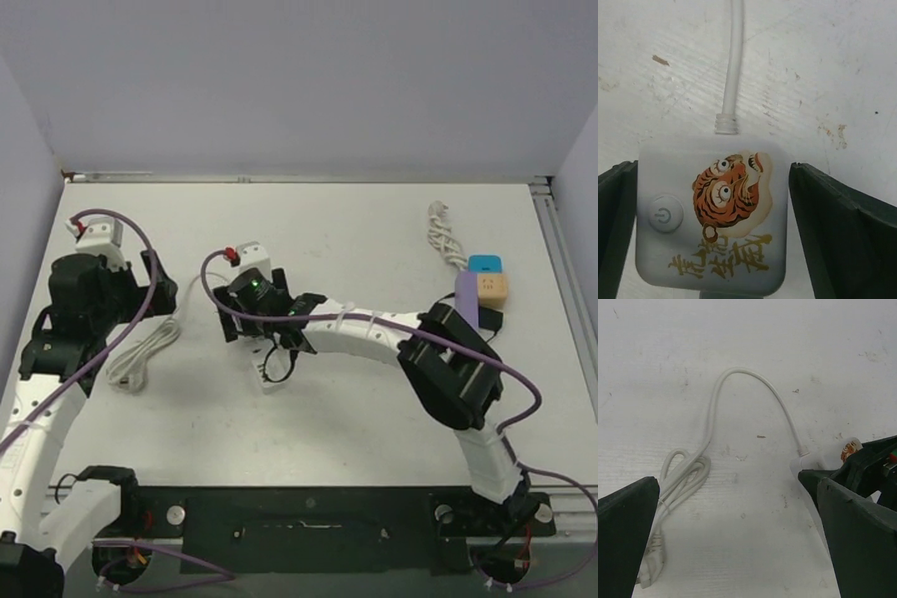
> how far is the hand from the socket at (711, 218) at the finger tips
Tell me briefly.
Looks like 1.8in.
